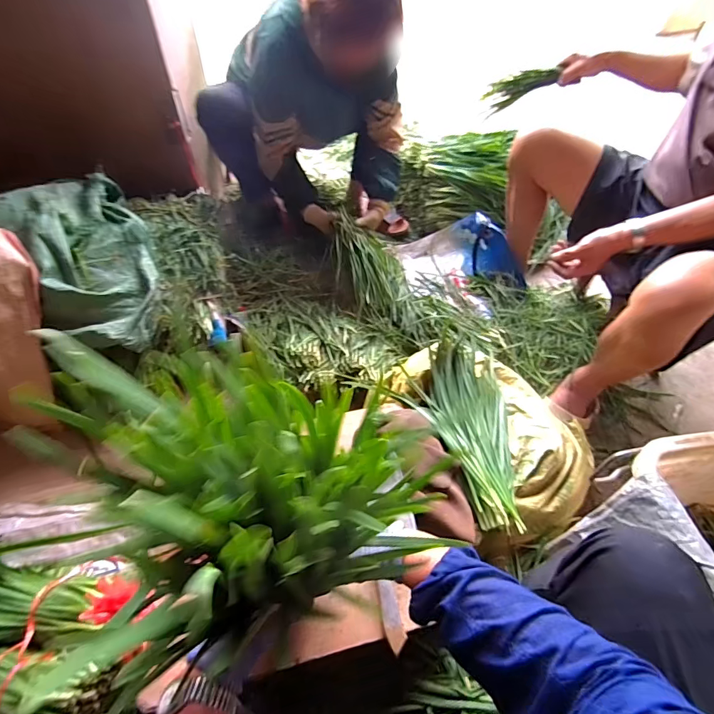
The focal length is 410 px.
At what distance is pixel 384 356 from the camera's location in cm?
114.0

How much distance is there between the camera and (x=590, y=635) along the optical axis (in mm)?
369

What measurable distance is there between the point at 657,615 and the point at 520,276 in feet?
3.406

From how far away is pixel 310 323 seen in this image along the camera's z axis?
115.1 cm

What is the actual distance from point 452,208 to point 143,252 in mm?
1002

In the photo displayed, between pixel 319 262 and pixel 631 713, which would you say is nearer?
pixel 631 713

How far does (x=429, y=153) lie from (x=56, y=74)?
1124 mm

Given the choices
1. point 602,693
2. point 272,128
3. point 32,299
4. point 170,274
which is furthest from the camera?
point 272,128

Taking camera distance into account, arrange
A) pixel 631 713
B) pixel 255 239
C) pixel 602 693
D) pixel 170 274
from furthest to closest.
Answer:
pixel 255 239
pixel 170 274
pixel 602 693
pixel 631 713

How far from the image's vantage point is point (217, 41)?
1.520m

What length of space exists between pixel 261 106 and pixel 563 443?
116.6 cm

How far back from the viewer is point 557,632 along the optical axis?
1.186 ft

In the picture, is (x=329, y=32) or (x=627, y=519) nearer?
(x=627, y=519)

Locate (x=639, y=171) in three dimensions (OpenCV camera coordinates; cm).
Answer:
(68.7, -45.0, 100.6)

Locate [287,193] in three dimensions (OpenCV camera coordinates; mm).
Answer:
(-225, -531, 1350)

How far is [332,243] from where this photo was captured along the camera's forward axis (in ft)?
4.102

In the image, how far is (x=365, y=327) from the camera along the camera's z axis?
3.861 ft

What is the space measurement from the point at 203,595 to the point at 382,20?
1.413 m

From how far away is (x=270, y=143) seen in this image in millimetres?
1206

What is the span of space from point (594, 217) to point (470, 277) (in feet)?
1.231

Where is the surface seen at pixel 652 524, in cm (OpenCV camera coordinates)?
(41.3, 23.4, 57.8)

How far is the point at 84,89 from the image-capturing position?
3.838ft

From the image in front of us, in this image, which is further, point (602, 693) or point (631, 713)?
point (602, 693)
